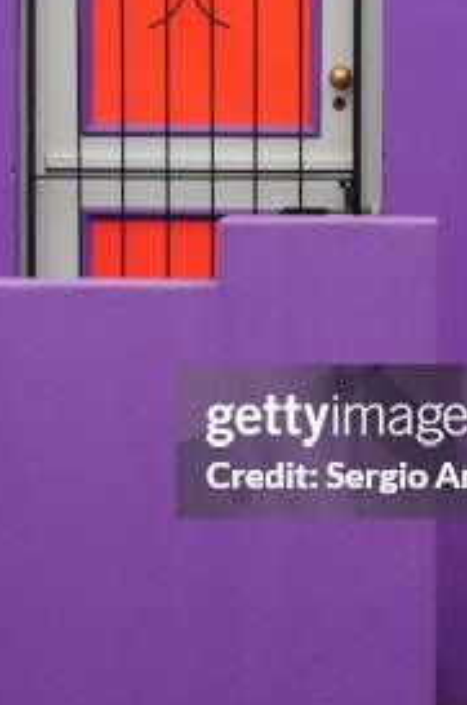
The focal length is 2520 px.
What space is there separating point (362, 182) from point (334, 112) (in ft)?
0.67

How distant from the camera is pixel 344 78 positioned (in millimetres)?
6683

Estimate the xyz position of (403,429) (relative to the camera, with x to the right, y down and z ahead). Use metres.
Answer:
(0.37, 0.17, 5.43)

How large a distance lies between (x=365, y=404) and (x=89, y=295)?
630 mm

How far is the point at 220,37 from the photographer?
6727 millimetres

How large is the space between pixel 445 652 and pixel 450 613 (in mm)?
104

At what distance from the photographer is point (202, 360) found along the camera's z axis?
17.6 ft

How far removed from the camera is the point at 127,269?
678cm

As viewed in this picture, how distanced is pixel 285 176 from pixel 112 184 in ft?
1.53

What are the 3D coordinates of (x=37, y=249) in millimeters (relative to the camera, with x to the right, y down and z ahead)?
(-525, -276, 6751)

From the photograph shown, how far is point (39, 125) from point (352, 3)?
90 cm

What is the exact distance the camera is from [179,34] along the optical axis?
6733 mm

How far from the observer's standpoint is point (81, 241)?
22.2 ft

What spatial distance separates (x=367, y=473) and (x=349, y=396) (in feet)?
0.60

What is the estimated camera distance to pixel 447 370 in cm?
553

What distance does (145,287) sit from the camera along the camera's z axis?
5.35 metres

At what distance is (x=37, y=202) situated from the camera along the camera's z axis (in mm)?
6719

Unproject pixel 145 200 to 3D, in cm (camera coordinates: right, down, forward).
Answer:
(-24, -41, 677)
